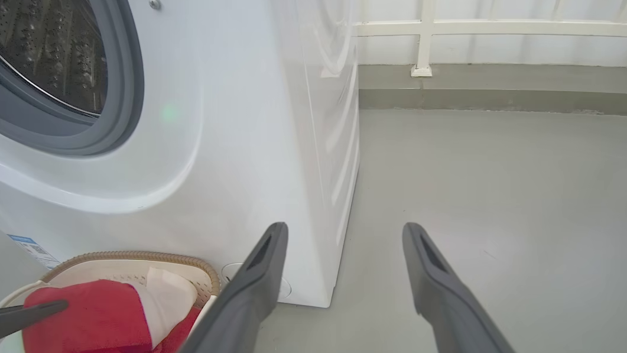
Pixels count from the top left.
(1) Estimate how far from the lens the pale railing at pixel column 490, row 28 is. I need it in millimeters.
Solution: About 861 mm.
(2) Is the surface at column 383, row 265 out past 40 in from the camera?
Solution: No.
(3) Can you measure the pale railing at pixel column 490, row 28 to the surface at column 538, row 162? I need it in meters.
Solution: About 0.462 m.
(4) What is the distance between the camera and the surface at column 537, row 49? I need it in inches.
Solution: About 36.7 in.
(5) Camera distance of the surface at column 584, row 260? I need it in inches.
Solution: About 16.4 in.
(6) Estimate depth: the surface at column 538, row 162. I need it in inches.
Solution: About 25.1 in.
